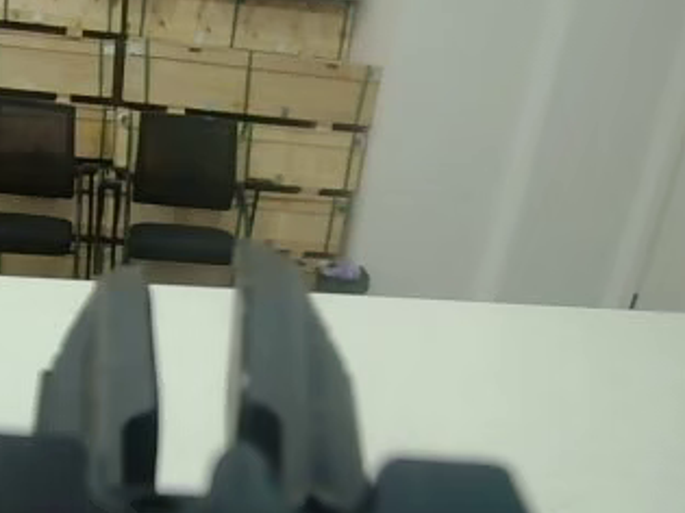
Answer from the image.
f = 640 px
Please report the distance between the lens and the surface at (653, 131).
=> ~264.7 centimeters
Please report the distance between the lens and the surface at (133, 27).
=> ~269.5 centimeters
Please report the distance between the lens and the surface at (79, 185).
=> ~259.6 centimeters
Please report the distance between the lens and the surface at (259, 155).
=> ~282.9 centimeters
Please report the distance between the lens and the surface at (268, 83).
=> ~277.5 centimeters
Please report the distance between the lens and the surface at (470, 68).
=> ~263.8 centimeters
